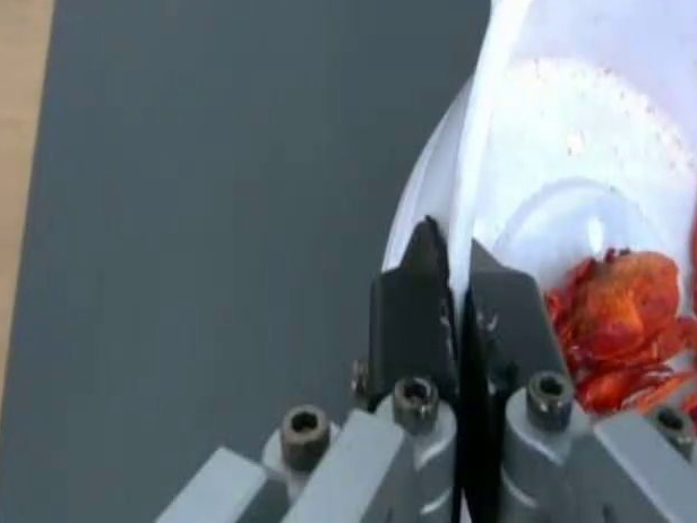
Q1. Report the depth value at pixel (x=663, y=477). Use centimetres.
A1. Estimated at 7.2 centimetres.

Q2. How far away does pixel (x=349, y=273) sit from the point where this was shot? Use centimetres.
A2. 32.5 centimetres, roughly.

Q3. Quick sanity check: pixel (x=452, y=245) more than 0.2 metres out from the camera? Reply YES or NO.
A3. NO.

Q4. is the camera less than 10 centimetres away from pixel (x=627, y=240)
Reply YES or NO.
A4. NO.

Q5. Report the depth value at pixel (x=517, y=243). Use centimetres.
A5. About 20.4 centimetres from the camera.

